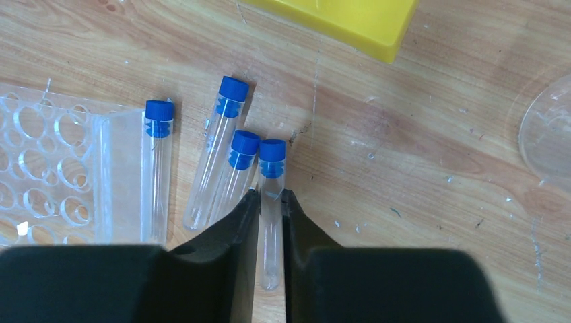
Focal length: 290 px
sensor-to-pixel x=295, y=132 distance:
142 mm
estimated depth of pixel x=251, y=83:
139 mm
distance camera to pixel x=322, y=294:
31 mm
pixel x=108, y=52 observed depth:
143 mm
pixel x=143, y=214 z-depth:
161 mm
